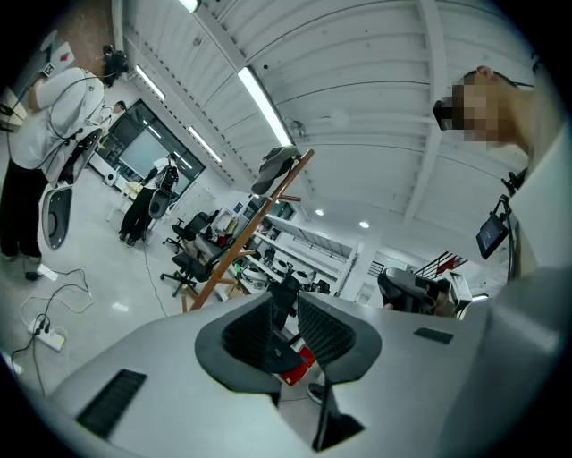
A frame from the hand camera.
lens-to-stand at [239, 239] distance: 0.5 metres
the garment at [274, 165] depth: 0.5 metres
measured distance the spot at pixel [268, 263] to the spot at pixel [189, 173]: 4.3 metres
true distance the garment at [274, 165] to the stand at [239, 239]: 0.3 metres
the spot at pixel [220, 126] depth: 2.5 metres
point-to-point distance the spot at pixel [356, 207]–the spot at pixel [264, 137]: 2.2 metres
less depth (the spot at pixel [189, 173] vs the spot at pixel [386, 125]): the spot at pixel [386, 125]
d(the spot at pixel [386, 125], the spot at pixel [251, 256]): 2.8 metres
